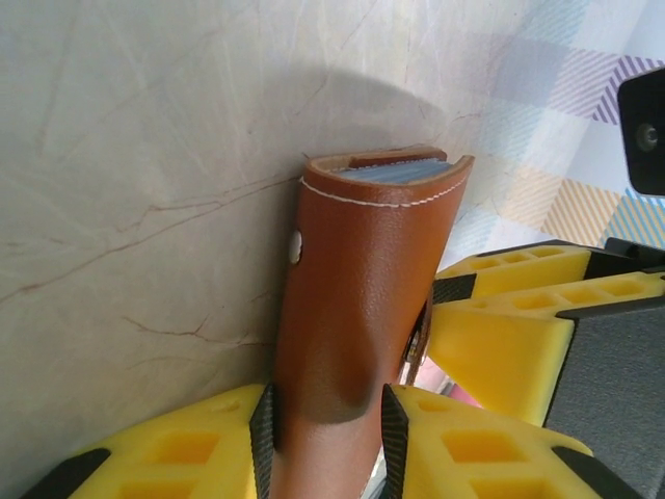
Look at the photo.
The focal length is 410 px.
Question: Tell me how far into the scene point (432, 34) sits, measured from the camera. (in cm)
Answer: Approximately 9.9 centimeters.

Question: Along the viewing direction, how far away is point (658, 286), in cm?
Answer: 10.8 centimeters from the camera.

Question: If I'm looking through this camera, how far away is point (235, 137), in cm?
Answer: Depth: 6.3 centimeters.

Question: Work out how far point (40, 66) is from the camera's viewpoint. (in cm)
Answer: The depth is 3.9 centimeters.

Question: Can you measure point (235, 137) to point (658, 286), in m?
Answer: Approximately 0.115 meters.

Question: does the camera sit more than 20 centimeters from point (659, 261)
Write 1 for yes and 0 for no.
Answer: 0

